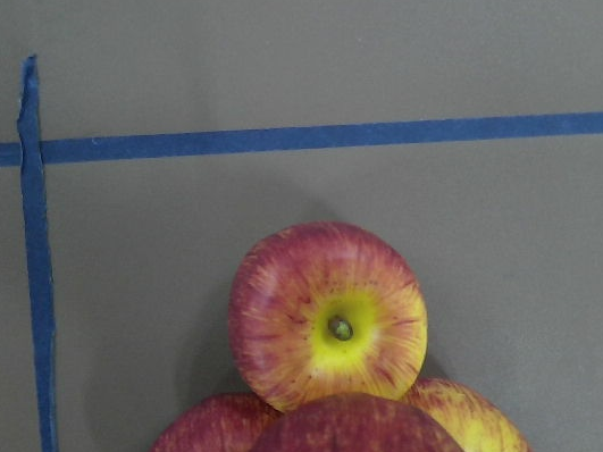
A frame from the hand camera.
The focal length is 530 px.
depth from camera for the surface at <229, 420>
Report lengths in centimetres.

approx. 18.6 centimetres

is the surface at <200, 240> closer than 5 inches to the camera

no

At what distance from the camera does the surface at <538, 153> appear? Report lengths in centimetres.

approx. 22.9 centimetres

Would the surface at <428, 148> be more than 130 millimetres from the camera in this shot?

yes

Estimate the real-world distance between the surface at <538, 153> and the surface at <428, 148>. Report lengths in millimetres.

approx. 50 millimetres

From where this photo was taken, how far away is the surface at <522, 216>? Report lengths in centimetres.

approx. 23.0 centimetres

